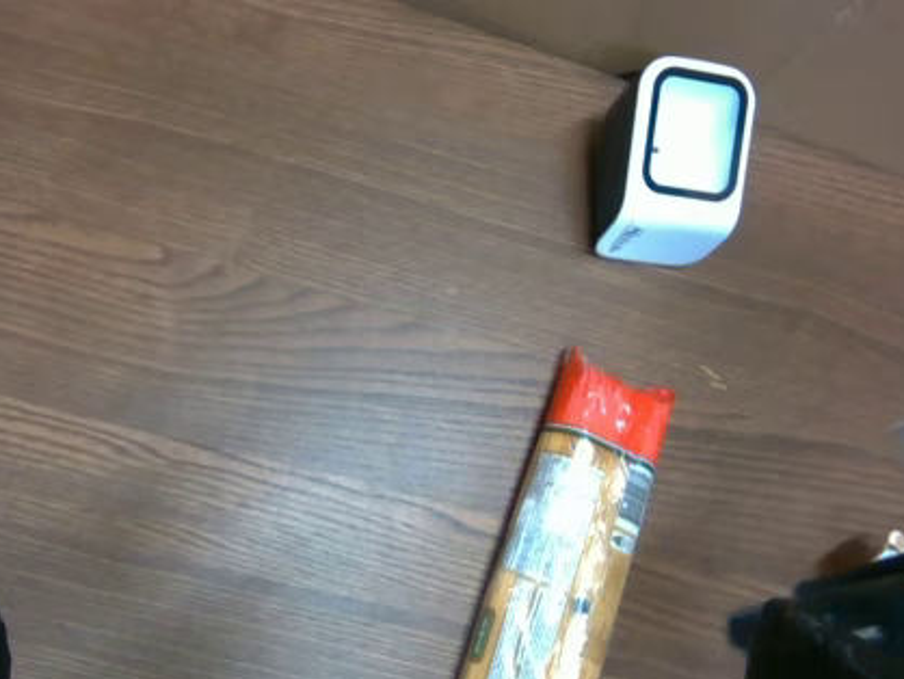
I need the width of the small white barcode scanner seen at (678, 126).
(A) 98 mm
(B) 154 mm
A
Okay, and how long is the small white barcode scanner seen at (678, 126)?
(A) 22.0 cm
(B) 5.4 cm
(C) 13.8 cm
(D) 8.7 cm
C
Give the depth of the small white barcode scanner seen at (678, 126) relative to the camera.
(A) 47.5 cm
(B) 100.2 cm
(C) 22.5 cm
A
